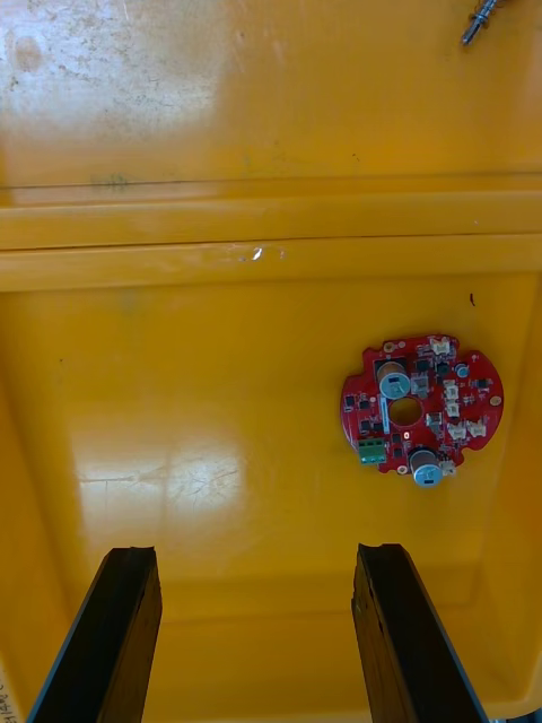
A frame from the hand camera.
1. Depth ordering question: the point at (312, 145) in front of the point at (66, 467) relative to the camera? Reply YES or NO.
YES
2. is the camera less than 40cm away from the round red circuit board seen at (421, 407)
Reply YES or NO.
YES
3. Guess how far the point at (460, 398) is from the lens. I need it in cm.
It's 25.0cm away.
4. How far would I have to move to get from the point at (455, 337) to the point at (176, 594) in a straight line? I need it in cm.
Best guess: 26.1cm.
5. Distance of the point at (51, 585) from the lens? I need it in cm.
The depth is 30.2cm.
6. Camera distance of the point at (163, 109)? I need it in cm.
I'd say 20.2cm.
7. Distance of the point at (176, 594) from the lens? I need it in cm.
31.9cm.
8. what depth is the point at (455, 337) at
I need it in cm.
Approximately 24.8cm.
